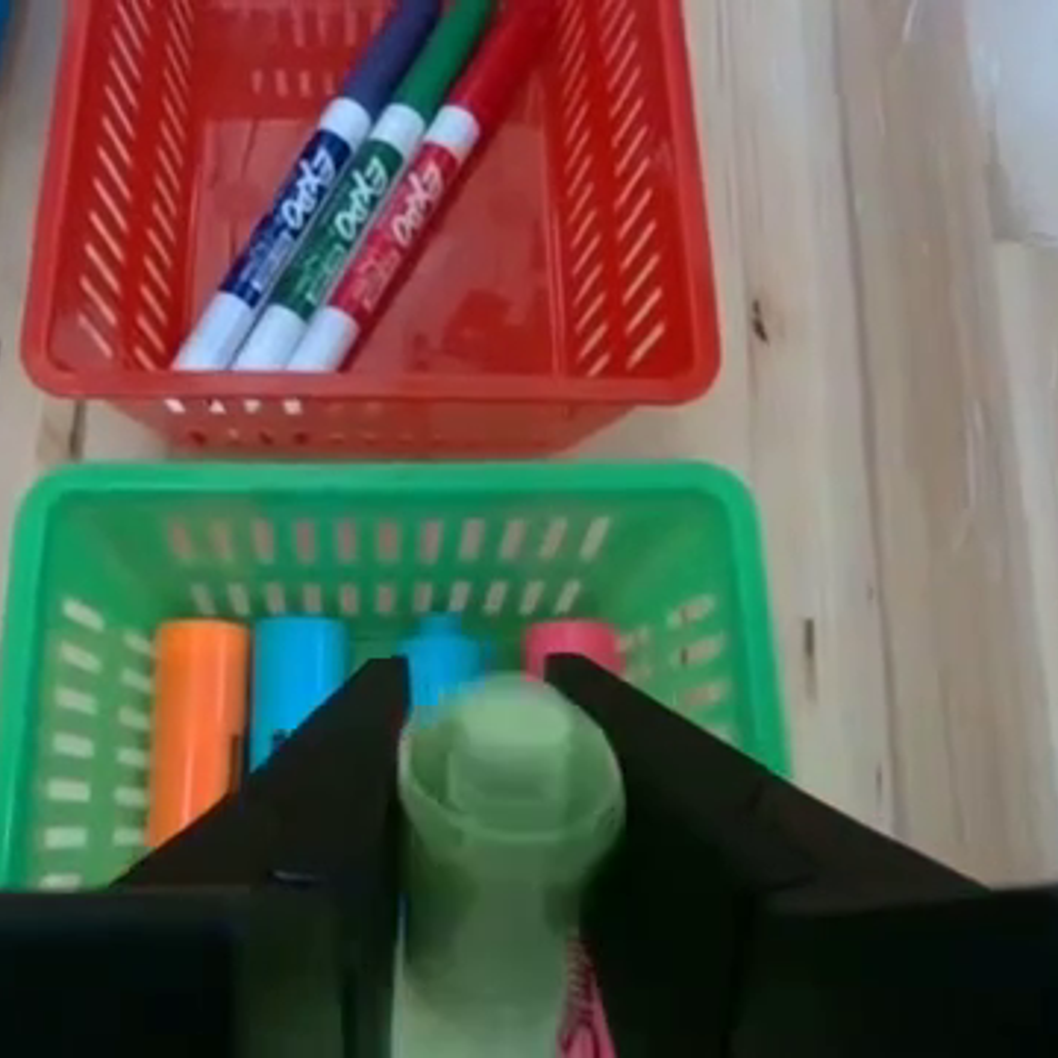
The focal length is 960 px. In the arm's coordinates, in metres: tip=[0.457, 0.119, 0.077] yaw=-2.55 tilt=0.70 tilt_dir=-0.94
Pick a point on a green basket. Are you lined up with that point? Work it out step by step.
Green basket: at (83, 633)
Where the gripper would land, going straight down: (466, 780)
Error right in the image ≈ -0.063 m
Error up in the image ≈ 0.019 m
Image right, in the arm's axes = (cos(yaw), sin(yaw)) = (cos(-2.55), sin(-2.55)) = (-0.830, -0.558)
Image up, in the arm's axes = (-sin(yaw), cos(yaw)) = (0.558, -0.830)
Move = error right · image right + error up · image up = -0.063 · (-0.830, -0.558) + 0.019 · (0.558, -0.830) = (0.063, 0.019) m
New position = tip + move = (0.457, 0.119) + (0.063, 0.019) = (0.520, 0.138) m
Distance to move = √(0.063² + 0.019²) = 0.066 m
Lined up (within 0.02 m)? 0.066 ≥ 0.02, so no
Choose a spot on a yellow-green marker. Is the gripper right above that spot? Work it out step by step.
Yellow-green marker: at (498, 809)
Where the gripper would land, going straight down: (466, 780)
Error right in the image ≈ -0.001 m
Error up in the image ≈ -0.014 m
Image right, in the arm's axes = (cos(yaw), sin(yaw)) = (cos(-2.55), sin(-2.55)) = (-0.830, -0.558)
Image up, in the arm's axes = (-sin(yaw), cos(yaw)) = (0.558, -0.830)
Move = error right · image right + error up · image up = -0.001 · (-0.830, -0.558) + (-0.014) · (0.558, -0.830) = (-0.007, 0.012) m
New position = tip + move = (0.457, 0.119) + (-0.007, 0.012) = (0.450, 0.131) m
Distance to move = √((-0.007)² + 0.012²) = 0.014 m
Lined up (within 0.02 m)? 0.014 < 0.02, so yes
